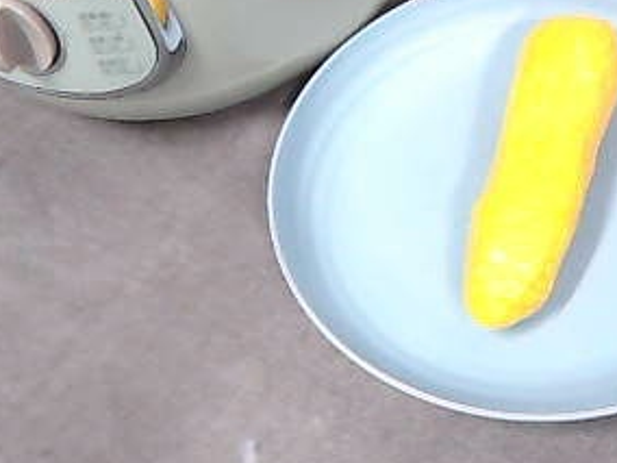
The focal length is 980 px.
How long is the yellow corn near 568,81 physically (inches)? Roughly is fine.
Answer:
5
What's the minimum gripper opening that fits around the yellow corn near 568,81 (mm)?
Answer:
34
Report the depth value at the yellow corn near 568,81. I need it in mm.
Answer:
363
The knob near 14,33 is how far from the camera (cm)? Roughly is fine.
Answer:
37
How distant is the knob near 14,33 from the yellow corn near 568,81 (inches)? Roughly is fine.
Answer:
8
